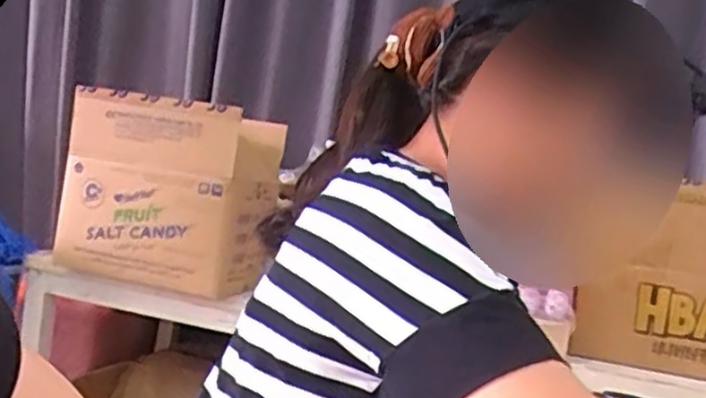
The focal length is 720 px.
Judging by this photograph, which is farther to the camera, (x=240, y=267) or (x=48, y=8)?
(x=48, y=8)

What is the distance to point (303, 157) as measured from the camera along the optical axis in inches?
88.91

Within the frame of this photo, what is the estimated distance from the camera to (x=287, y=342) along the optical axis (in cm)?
59.9

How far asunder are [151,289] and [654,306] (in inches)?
39.82

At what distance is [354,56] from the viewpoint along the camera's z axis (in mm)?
2323

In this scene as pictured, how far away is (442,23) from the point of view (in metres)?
0.738

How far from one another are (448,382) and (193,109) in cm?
107.4

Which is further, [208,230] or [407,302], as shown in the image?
[208,230]

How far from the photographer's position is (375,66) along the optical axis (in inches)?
30.55

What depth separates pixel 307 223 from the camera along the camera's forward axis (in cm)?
64.3

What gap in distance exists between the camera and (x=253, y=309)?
63.0 centimetres

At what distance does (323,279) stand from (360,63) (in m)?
1.767

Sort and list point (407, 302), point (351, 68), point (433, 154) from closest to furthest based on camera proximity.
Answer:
point (407, 302) < point (433, 154) < point (351, 68)

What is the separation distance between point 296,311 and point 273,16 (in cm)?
200.3

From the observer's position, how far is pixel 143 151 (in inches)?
59.32

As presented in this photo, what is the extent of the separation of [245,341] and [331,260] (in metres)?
0.120

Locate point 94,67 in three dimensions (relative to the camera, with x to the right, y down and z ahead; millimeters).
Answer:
(-881, -448, 2442)

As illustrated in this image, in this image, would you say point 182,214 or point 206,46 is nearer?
point 182,214

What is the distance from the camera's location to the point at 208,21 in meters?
2.357

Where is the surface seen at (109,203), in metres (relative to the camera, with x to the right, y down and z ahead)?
(-0.510, 0.008, 1.502)

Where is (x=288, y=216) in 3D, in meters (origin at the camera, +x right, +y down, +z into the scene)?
(-0.068, 0.019, 0.763)

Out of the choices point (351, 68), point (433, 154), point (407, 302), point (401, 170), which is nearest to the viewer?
point (407, 302)

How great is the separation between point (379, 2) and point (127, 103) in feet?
3.458
